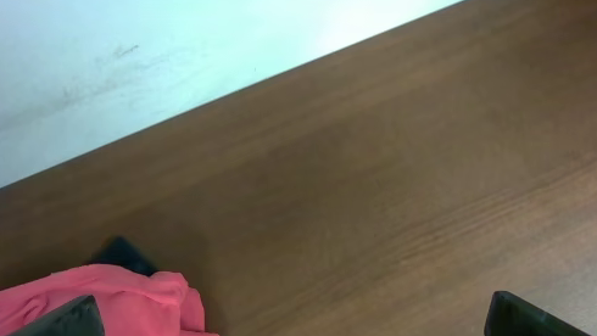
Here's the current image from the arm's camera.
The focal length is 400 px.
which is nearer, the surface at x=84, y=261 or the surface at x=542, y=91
Pretty sure it's the surface at x=84, y=261.
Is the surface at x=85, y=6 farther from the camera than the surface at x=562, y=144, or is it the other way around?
The surface at x=562, y=144 is further.
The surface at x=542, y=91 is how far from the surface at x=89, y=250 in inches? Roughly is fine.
I get 32 inches.
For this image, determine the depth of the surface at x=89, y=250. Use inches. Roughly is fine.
24 inches or so.
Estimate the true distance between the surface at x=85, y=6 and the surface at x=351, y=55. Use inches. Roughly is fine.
Roughly 18 inches.
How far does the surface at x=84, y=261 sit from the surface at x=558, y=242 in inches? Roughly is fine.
28 inches or so.
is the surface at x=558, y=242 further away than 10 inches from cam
Yes
